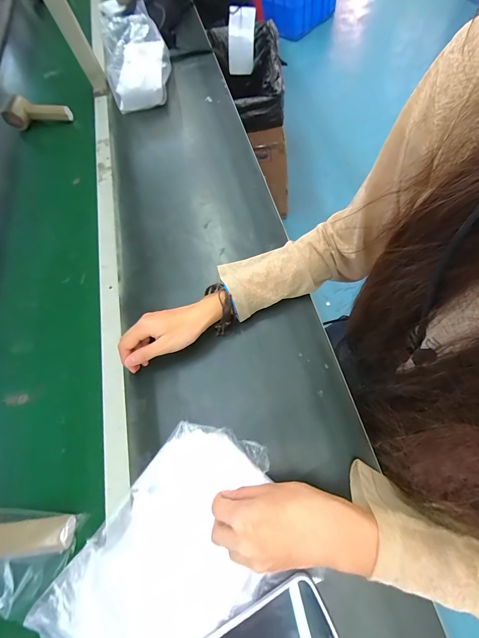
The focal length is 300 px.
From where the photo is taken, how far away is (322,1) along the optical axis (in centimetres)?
184.0

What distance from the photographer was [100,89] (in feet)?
2.39

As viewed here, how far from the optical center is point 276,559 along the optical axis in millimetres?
280

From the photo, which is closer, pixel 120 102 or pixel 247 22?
pixel 120 102

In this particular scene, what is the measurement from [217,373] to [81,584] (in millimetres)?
256

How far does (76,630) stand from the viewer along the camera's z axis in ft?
1.09

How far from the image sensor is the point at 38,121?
681mm

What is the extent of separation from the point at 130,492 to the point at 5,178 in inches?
54.17

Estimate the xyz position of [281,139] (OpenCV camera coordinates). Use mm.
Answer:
(154, -660, 1015)

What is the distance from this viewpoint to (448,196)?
0.18 metres

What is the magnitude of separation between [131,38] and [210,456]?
93.6cm

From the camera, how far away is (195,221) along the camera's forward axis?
21.83 inches

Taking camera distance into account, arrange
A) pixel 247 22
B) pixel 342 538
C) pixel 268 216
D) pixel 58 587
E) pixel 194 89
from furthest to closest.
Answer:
pixel 247 22
pixel 194 89
pixel 268 216
pixel 58 587
pixel 342 538

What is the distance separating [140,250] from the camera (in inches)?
20.76

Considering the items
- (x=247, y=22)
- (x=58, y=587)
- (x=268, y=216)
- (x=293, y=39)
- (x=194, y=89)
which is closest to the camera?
(x=58, y=587)

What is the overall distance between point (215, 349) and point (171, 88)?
652 mm

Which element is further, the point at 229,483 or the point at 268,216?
the point at 268,216

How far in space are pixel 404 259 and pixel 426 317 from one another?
61 mm

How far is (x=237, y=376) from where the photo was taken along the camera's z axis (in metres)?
0.44

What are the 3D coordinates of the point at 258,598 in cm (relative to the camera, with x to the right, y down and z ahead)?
(2.2, 29.1, 34.4)

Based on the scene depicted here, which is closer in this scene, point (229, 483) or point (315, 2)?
point (229, 483)

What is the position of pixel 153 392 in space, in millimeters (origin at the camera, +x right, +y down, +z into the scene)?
(-119, 100, 436)

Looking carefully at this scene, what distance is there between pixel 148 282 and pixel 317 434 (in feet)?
1.14
